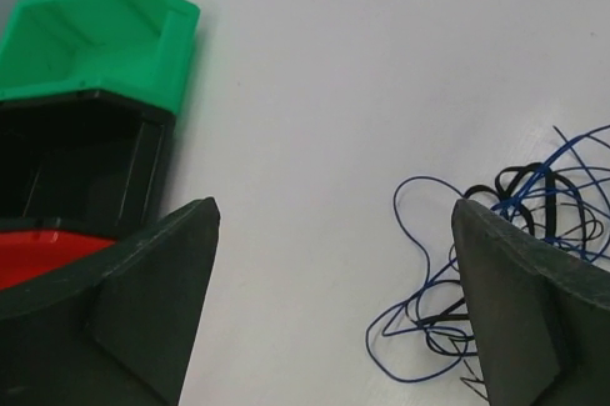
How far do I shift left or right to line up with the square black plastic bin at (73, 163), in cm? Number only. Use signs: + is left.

+27.2

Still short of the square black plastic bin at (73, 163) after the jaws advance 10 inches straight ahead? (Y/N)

N

